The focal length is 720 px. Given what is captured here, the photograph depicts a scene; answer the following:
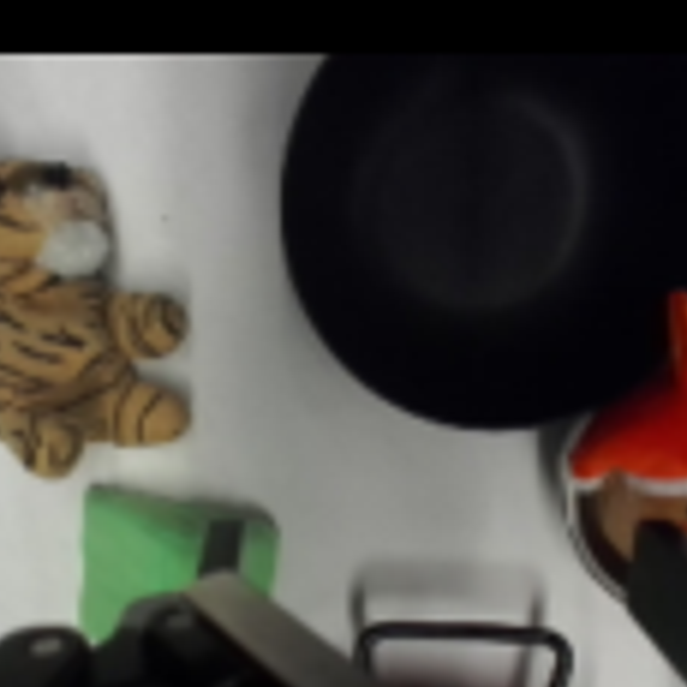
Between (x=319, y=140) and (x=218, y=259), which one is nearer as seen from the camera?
(x=319, y=140)

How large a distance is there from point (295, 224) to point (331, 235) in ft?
0.108

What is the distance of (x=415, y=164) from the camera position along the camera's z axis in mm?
338

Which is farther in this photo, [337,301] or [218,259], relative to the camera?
[218,259]

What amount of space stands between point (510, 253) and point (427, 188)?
49mm

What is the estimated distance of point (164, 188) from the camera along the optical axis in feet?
1.106

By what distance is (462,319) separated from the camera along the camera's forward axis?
0.346m

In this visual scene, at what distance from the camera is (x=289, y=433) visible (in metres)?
0.354

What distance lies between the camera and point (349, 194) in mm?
331

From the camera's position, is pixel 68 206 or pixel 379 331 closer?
pixel 68 206

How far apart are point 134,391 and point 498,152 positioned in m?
0.196

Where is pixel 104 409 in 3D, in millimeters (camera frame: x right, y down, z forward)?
(-111, 30, 327)

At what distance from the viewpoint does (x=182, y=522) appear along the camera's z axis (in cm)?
33.1

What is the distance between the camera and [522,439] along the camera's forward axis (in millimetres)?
360

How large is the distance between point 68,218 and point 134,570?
161 millimetres

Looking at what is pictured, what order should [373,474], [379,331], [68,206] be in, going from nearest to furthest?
[68,206]
[379,331]
[373,474]

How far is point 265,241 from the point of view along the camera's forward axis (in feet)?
1.124

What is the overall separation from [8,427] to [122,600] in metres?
0.103

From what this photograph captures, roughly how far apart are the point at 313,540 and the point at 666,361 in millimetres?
183

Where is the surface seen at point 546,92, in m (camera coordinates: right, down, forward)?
(0.087, -0.107, 0.336)

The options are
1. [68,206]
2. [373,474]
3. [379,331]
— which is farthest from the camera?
[373,474]

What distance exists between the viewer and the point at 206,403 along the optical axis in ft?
1.150

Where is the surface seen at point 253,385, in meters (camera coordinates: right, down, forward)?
(-0.044, 0.021, 0.351)
